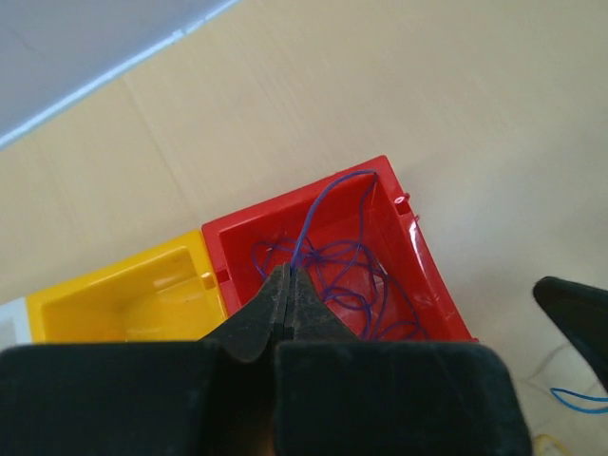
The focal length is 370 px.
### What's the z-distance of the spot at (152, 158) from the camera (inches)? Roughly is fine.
13in

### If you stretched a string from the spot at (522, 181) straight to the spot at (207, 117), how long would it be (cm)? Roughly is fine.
26cm

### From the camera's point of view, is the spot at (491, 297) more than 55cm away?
Nope

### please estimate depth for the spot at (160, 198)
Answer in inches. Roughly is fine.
13in

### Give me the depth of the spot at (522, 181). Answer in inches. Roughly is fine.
11in

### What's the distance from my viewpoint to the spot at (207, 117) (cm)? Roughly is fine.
33cm

